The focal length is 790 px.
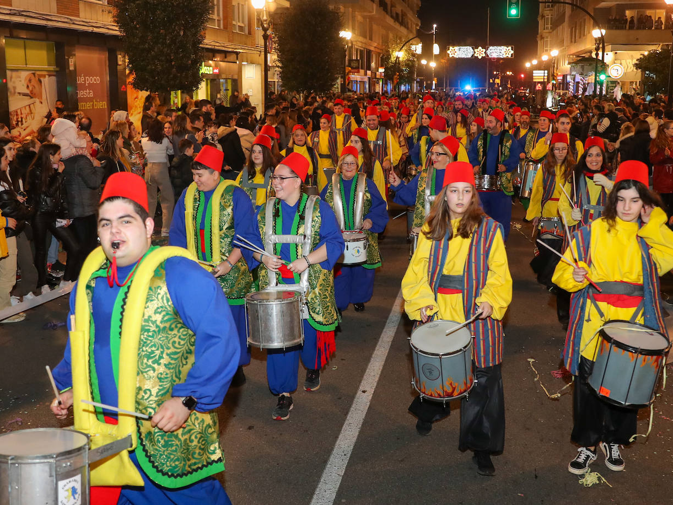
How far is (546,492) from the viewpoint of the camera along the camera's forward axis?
504cm

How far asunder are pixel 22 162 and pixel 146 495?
7504mm

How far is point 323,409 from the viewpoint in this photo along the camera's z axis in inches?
254

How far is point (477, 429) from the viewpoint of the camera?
5.28m

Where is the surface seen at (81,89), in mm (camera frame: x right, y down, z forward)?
(-7633, -4883, 23747)

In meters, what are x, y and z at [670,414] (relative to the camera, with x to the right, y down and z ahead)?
(2.71, 1.31, 6.35)

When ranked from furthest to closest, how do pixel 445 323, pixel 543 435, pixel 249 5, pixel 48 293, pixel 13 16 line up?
pixel 249 5
pixel 13 16
pixel 48 293
pixel 543 435
pixel 445 323

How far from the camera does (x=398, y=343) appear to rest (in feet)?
26.8

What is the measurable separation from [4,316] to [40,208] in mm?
1405

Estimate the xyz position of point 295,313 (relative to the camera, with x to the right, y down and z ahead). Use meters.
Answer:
(-0.29, 0.44, 5.68)

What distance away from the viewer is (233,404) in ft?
21.6

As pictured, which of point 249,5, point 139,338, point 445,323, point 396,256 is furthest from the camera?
point 249,5

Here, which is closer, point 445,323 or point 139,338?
point 139,338

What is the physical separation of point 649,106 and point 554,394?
2180 centimetres

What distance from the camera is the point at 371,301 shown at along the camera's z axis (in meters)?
9.85

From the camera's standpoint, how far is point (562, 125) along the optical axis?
1391 cm

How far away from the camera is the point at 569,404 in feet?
21.4

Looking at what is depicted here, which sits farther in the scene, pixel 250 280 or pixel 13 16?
pixel 13 16

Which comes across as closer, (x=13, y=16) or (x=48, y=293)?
(x=48, y=293)

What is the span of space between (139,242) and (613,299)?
315cm

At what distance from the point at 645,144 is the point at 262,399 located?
11004mm

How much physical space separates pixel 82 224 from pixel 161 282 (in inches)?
285

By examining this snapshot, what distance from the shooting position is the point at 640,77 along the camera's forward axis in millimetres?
51918
